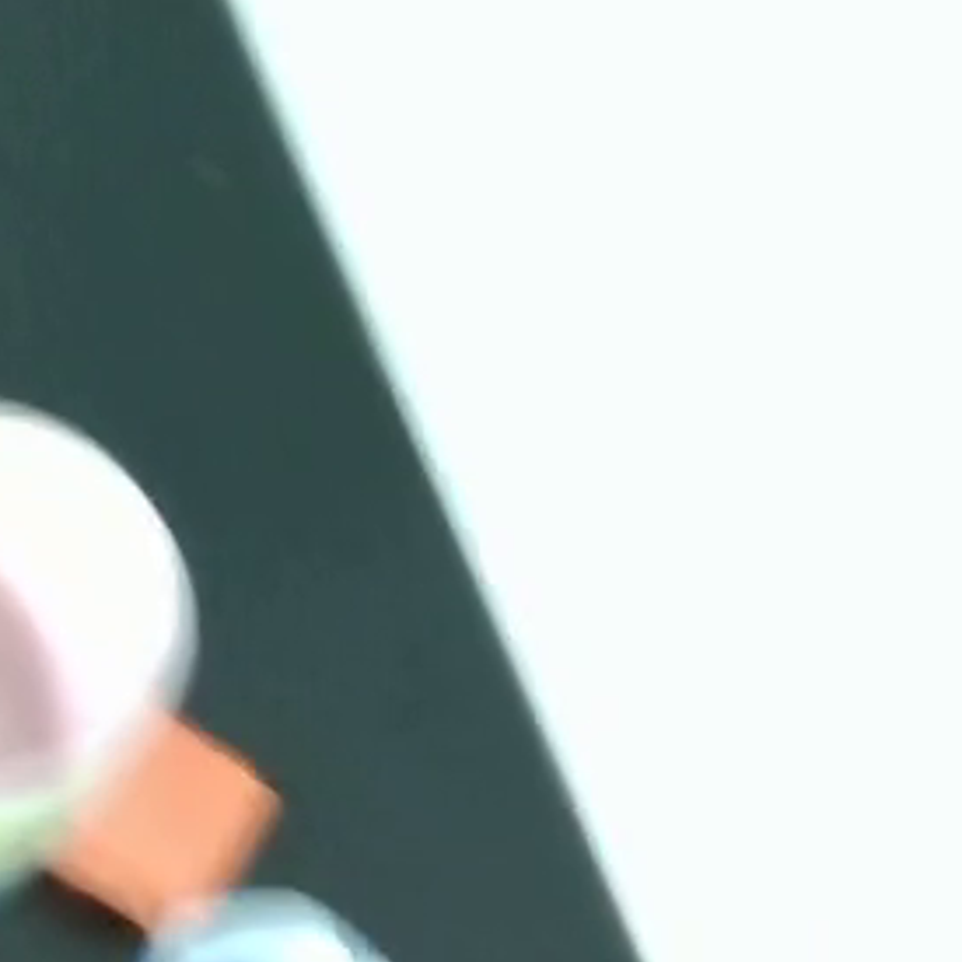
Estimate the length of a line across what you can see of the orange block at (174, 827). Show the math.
Real size ≈ 4.7 cm
Edges: (118, 912), (227, 749)
Apparent size = √((227 − 118)² + (912 − 749)²) = 196 px
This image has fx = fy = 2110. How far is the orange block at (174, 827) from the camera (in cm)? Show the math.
Depth = focal length × real size / apparent size = 2110 × 4.7 / 196 = 50.6 cm
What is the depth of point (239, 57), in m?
0.640
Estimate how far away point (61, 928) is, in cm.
51.9
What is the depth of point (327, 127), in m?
0.662
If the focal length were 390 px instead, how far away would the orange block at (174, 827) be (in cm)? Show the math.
Depth = focal length × real size / apparent size = 390 × 4.7 / 196 = 9.4 cm
